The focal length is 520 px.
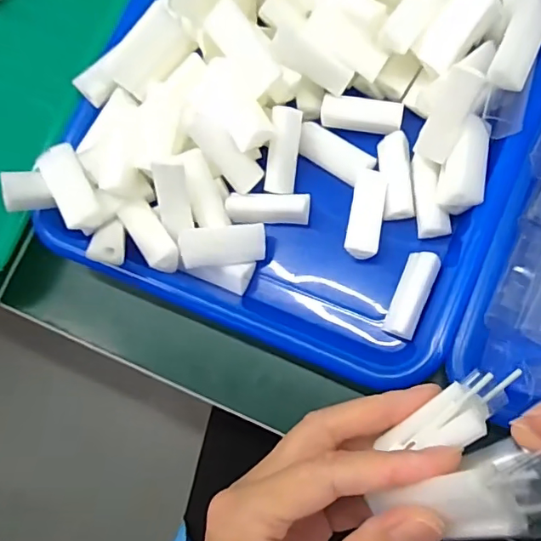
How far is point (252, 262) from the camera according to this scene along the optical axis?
0.991ft

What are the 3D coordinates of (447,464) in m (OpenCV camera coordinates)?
(0.066, 0.072, 0.178)

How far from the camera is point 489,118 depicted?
0.273m

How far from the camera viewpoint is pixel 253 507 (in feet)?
0.614

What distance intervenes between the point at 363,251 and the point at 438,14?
12.8cm

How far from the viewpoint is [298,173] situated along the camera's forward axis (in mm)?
314

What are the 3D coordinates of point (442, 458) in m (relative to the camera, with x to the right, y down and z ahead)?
(0.065, 0.070, 0.178)

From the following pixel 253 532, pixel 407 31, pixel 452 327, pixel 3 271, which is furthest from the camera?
pixel 3 271

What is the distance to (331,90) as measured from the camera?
0.304 metres

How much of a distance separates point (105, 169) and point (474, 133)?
0.649 feet

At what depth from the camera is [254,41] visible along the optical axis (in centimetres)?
29.0

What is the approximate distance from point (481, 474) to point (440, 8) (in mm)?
236

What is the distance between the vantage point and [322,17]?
29.3 centimetres

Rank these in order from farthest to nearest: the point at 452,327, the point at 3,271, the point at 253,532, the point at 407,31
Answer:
the point at 3,271 → the point at 407,31 → the point at 452,327 → the point at 253,532

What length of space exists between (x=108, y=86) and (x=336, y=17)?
5.16 inches

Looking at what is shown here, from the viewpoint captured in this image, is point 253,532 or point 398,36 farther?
point 398,36

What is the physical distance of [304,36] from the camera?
0.959 feet

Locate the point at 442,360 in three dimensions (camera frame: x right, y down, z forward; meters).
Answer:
(0.089, 0.046, 0.250)

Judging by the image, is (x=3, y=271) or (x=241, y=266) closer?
(x=241, y=266)

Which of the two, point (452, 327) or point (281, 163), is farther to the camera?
point (281, 163)

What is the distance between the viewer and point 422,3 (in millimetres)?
279

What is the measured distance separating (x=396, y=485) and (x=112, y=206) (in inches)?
8.66
